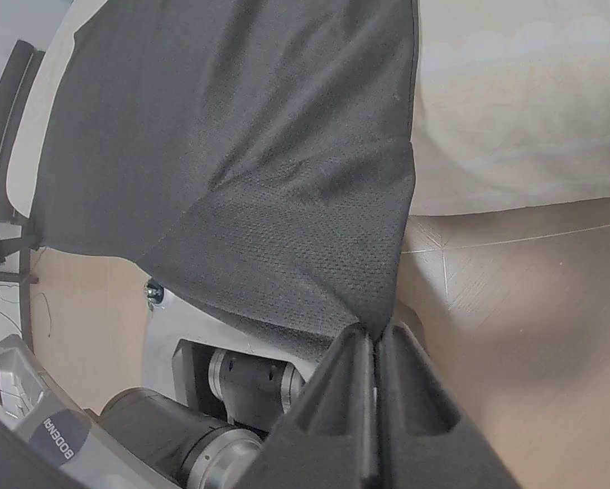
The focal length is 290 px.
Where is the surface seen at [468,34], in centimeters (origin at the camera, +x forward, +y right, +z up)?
(9.7, 7.4, 9.6)

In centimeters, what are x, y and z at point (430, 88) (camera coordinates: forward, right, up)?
(11.4, 5.8, 7.3)

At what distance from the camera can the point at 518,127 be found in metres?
0.113

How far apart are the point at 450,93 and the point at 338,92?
2.24 inches

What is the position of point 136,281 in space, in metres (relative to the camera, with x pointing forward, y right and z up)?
(0.938, -0.557, -0.139)

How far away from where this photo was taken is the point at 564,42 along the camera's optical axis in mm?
74

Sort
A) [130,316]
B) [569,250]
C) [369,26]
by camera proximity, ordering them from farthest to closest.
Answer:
[130,316], [569,250], [369,26]

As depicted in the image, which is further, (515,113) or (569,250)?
(569,250)

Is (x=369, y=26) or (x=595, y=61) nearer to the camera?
(x=595, y=61)

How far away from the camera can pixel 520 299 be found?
16.69 inches

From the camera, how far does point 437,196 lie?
0.207 meters

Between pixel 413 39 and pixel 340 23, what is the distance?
0.044 meters

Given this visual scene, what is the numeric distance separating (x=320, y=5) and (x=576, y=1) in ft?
0.475

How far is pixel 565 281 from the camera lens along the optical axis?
1.250 feet

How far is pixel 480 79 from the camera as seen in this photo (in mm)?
101

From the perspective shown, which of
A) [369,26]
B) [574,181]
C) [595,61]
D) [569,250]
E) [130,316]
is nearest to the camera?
[595,61]

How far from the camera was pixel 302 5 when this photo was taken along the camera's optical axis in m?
0.146

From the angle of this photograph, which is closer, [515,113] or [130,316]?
[515,113]

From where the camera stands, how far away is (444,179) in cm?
17.5

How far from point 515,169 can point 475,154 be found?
36 millimetres

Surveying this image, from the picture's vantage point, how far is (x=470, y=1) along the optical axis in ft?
0.308

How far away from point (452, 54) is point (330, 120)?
0.071 m

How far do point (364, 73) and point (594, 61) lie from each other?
0.116 m
